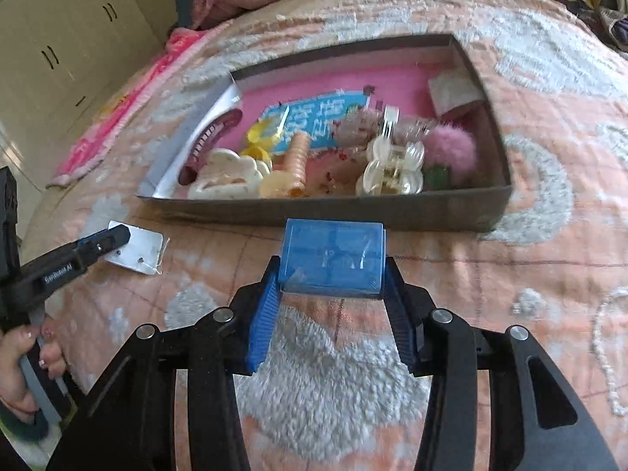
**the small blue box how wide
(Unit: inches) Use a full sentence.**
The physical width of the small blue box comes out to 1.6 inches.

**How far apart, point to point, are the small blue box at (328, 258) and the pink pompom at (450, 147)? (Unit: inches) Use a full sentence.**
The straight-line distance between the small blue box at (328, 258) and the pink pompom at (450, 147) is 3.6 inches.

